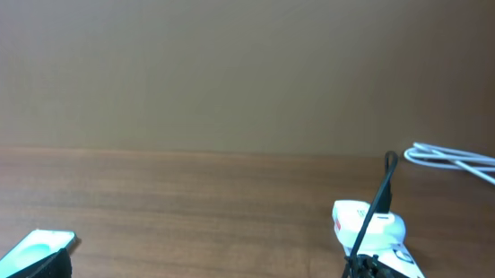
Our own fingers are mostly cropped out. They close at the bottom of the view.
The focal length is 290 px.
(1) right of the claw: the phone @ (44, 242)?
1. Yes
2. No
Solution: 2. No
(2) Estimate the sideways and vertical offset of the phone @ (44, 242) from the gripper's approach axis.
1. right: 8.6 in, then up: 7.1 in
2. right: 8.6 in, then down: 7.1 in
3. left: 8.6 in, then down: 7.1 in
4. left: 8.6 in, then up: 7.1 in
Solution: 3. left: 8.6 in, then down: 7.1 in
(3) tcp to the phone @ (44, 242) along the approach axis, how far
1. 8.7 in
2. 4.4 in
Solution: 1. 8.7 in
